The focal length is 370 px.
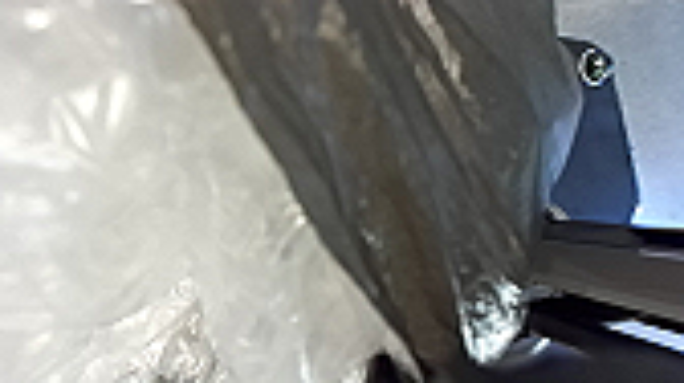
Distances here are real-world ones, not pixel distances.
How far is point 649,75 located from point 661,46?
9.8 cm

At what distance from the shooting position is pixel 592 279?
22.3cm

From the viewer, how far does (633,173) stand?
558 mm

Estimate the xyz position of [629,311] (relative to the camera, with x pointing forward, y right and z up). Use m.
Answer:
(0.212, 0.165, -0.069)

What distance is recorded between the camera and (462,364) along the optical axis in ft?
0.388

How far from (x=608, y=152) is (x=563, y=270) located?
16.09 inches

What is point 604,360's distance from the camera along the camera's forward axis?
0.204 meters

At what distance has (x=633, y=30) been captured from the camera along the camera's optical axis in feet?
3.347

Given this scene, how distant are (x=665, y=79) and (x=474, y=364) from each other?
133.1 centimetres

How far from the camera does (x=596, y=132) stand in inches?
21.03

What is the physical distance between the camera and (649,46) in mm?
1035

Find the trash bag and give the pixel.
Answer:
(376,152)

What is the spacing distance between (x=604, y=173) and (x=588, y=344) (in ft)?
1.313

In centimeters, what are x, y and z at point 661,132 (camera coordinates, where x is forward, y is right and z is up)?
(104.3, 90.4, 16.8)

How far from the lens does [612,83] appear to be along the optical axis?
0.543 meters
